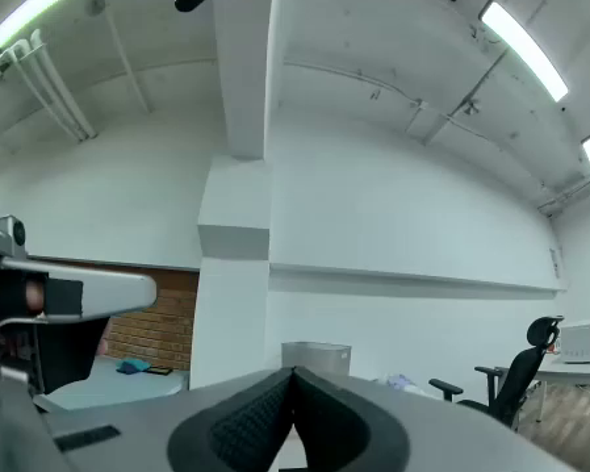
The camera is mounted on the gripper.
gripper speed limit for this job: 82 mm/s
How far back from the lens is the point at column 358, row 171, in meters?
1.59
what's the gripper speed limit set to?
82 mm/s
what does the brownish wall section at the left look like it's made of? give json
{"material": "brick"}
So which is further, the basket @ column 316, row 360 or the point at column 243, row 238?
point at column 243, row 238
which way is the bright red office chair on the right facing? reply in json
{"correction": "the chair on the right is black, not bright red", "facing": "roughly left"}
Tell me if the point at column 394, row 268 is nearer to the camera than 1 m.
No.
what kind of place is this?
an indoor room, maybe an office or lab
